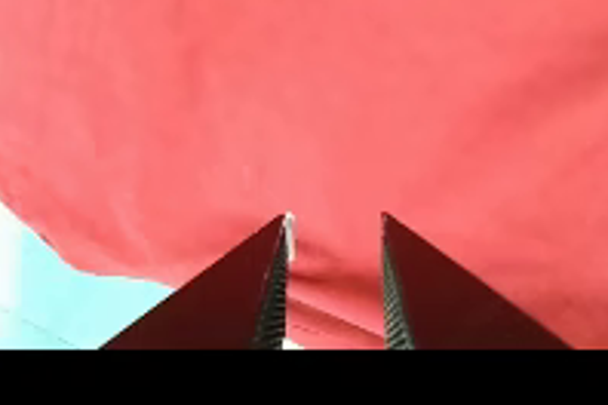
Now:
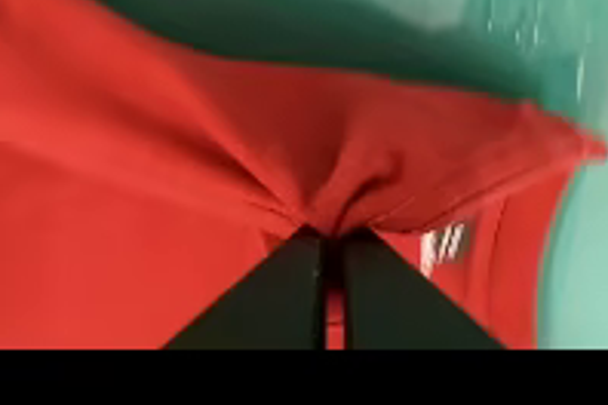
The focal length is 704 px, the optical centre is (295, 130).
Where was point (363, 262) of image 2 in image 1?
on the gripper
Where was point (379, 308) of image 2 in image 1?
on the gripper
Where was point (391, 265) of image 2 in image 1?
on the gripper
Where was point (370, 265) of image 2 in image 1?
on the gripper
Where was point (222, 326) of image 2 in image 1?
on the gripper
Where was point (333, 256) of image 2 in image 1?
on the gripper
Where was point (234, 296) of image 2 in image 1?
on the gripper
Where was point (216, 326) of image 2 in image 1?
on the gripper
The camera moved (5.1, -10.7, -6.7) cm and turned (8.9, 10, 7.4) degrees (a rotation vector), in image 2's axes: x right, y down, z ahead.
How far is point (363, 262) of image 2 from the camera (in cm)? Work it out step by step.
Match in image 1: it moves with the camera, so can't triangulate
Depth ≈ 13.5 cm
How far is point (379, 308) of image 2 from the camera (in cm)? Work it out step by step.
Match in image 1: it moves with the camera, so can't triangulate
Depth ≈ 11.6 cm
